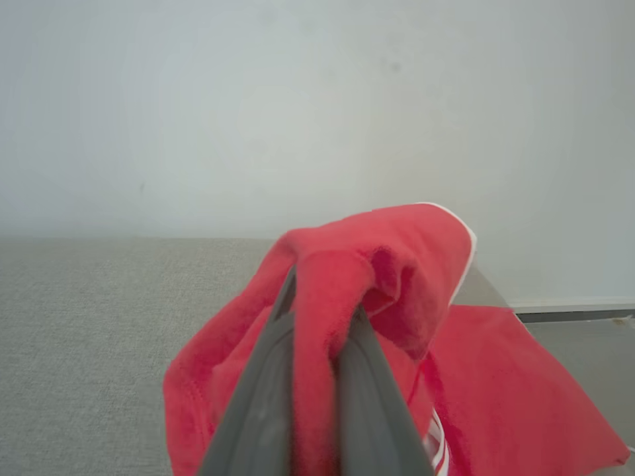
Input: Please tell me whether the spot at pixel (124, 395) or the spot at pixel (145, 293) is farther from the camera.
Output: The spot at pixel (145, 293).
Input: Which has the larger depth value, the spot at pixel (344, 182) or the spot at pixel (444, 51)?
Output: The spot at pixel (344, 182).
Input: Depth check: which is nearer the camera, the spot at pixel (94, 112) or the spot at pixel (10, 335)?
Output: The spot at pixel (10, 335).
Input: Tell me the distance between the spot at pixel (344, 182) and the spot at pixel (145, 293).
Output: 35cm.
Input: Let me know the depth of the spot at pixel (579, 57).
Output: 47cm.
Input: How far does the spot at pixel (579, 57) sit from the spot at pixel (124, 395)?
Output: 70cm.
